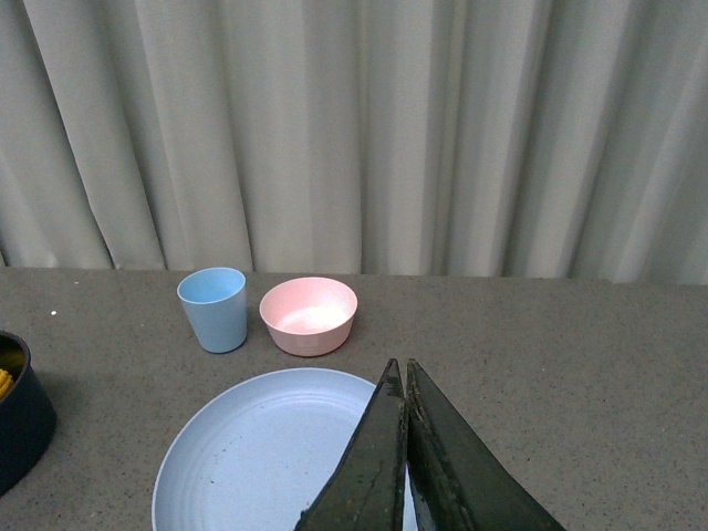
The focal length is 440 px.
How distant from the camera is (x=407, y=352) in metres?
0.537

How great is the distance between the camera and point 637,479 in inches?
15.19

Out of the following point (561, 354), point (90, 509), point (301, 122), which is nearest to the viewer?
point (90, 509)

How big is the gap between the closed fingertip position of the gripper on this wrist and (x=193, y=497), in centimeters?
34.6

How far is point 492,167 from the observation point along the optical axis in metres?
0.611

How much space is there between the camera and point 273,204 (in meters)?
0.647

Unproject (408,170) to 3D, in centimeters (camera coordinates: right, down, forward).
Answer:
(7.6, -14.0, 61.5)

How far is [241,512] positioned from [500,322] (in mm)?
389

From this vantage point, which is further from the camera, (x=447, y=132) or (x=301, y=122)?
(x=447, y=132)

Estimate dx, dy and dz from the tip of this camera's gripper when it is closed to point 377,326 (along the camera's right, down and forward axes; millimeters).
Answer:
(23, 51, 482)

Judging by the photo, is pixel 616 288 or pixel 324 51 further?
pixel 616 288

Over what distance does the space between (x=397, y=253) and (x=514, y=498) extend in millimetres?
629

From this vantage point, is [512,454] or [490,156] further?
[490,156]

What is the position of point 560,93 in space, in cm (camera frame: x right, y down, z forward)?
(27.0, -23.3, 57.4)

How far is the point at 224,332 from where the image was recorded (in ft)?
1.687

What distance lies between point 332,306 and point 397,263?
0.505ft

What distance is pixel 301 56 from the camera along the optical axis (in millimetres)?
530

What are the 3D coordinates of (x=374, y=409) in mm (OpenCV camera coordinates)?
(4, 26, 81)

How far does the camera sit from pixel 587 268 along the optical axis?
27.77 inches

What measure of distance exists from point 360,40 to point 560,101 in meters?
0.274

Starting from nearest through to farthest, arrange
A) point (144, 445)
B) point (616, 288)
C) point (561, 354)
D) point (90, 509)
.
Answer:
1. point (90, 509)
2. point (144, 445)
3. point (561, 354)
4. point (616, 288)

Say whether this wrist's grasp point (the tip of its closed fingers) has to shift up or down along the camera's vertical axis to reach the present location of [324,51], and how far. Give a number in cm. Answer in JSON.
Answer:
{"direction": "up", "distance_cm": 28.9}

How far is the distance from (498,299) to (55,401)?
0.565 metres

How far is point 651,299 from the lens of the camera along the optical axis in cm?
63.1

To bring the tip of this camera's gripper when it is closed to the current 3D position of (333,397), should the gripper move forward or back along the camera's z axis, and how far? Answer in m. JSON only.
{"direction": "forward", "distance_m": 0.358}

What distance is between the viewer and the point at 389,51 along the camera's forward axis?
0.549m

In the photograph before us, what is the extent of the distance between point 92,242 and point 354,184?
0.429 m
